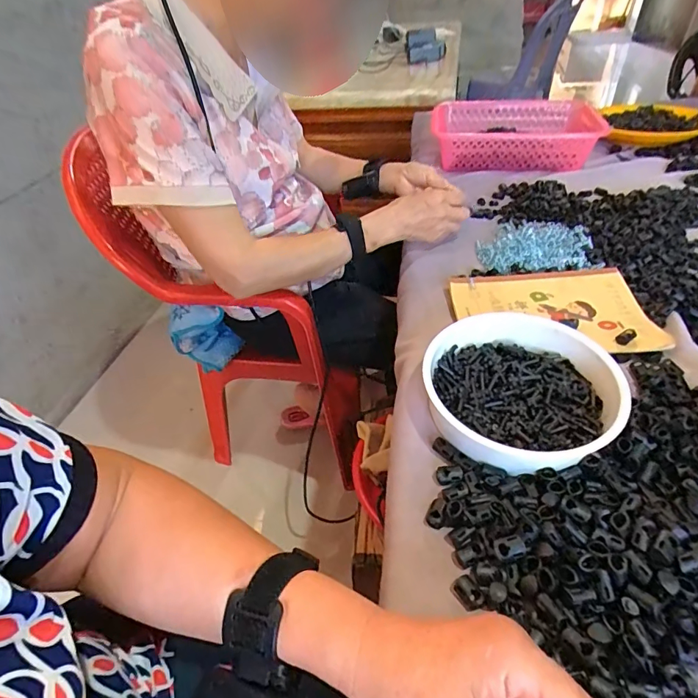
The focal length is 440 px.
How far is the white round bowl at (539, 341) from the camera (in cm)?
39.5
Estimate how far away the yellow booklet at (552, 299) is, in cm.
50.8
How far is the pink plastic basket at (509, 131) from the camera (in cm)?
84.7
